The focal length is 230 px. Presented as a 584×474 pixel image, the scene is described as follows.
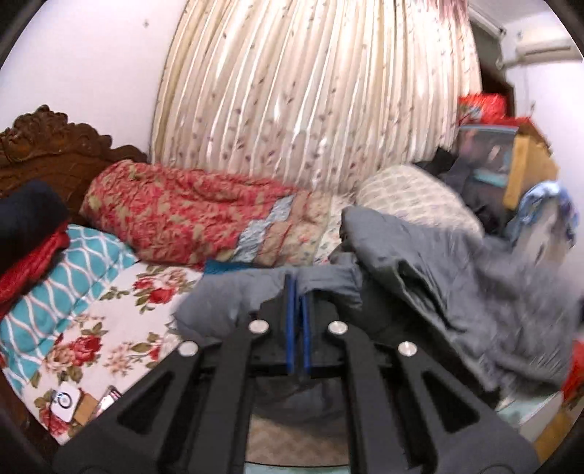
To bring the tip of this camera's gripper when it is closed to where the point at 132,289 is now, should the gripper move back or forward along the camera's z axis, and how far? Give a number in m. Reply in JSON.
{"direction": "forward", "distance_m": 0.417}

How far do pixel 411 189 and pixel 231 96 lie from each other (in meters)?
1.099

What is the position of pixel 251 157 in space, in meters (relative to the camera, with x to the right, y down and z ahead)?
(-0.249, -0.419, 1.229)

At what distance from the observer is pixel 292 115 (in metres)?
1.151

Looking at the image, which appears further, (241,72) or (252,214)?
(241,72)

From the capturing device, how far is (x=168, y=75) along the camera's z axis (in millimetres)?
983

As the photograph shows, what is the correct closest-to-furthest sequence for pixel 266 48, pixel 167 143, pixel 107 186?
pixel 107 186 → pixel 266 48 → pixel 167 143

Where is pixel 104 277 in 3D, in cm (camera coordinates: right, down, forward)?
(-61.4, 15.2, 51.9)

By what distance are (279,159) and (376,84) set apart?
0.748m

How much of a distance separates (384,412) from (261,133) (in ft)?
4.295

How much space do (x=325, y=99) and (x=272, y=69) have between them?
361 mm

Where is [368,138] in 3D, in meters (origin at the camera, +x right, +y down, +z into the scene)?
(0.433, -0.548, 1.206)

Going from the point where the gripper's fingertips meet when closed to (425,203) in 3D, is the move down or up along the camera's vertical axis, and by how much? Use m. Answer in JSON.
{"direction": "up", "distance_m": 0.148}

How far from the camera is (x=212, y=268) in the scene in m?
0.712

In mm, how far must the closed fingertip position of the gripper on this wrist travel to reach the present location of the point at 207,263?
659

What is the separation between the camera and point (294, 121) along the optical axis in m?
1.164

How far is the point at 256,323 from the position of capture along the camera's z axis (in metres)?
0.079

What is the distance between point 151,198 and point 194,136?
611 millimetres

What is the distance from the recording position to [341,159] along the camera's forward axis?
125.8 cm

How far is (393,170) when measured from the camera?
1089mm

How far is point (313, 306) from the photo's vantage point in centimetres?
9.4

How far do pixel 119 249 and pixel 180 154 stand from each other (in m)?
0.822

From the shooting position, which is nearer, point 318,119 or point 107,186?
point 107,186

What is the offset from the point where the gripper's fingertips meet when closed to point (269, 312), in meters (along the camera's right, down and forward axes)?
(-0.010, -0.001, -0.043)

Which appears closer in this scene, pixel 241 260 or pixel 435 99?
pixel 241 260

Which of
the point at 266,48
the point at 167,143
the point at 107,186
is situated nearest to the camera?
the point at 107,186

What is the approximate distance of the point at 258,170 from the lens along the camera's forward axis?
125.6 cm
